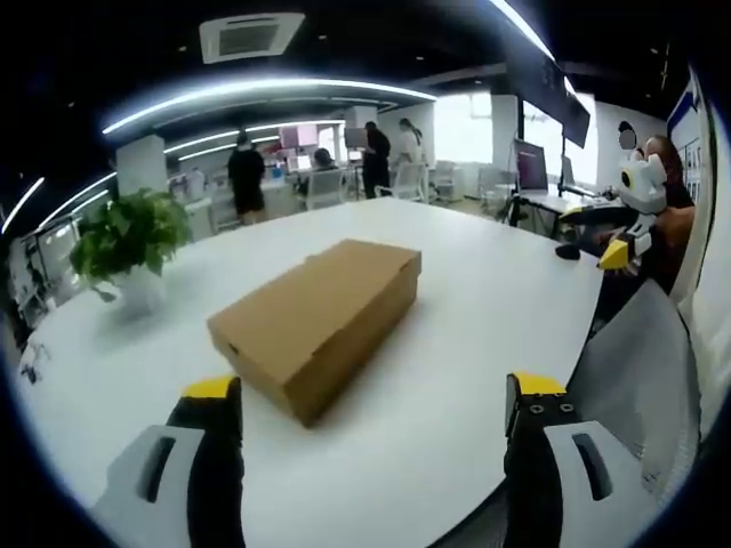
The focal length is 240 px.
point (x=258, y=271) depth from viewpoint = 0.56 meters
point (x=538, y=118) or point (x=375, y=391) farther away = Point (x=538, y=118)
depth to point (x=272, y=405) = 0.24 meters
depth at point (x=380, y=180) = 3.19 meters
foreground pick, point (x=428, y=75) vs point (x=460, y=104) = Point (x=428, y=75)
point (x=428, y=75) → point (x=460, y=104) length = 1.15 meters
